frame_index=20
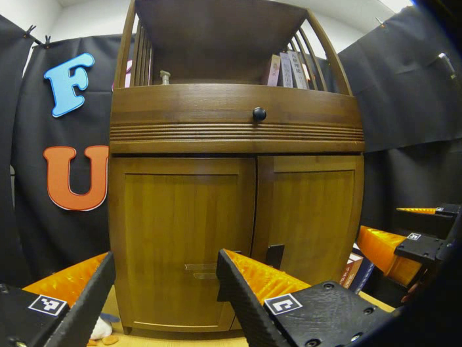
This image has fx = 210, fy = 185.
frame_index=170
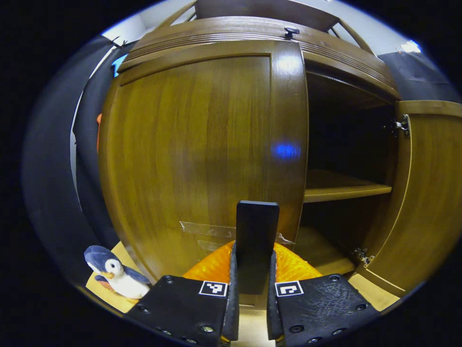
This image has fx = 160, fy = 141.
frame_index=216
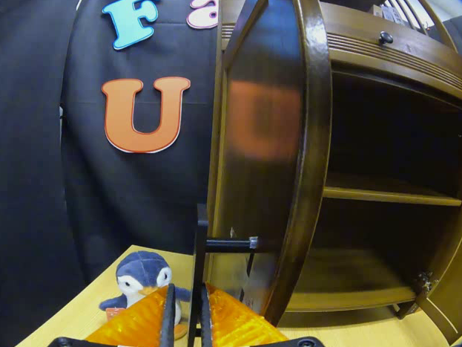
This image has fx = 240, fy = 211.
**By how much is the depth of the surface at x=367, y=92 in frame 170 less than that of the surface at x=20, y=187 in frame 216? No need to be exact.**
33 cm

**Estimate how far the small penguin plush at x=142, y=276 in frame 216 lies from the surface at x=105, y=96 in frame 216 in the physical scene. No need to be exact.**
about 67 cm

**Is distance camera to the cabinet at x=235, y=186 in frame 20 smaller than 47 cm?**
yep

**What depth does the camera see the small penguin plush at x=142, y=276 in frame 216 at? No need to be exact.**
about 32 cm

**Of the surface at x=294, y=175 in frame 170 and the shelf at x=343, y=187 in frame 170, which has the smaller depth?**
the surface at x=294, y=175 in frame 170

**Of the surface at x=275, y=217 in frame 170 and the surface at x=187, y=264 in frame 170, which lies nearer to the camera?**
the surface at x=275, y=217 in frame 170

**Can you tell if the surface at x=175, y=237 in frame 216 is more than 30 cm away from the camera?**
yep

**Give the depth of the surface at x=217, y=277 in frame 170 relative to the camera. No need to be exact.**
about 8 cm

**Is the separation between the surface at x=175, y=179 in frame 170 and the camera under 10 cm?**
nope

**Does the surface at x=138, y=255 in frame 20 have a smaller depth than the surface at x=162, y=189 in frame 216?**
yep

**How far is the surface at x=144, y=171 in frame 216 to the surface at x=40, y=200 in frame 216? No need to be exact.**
about 37 cm

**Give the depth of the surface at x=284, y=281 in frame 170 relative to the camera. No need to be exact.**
about 7 cm

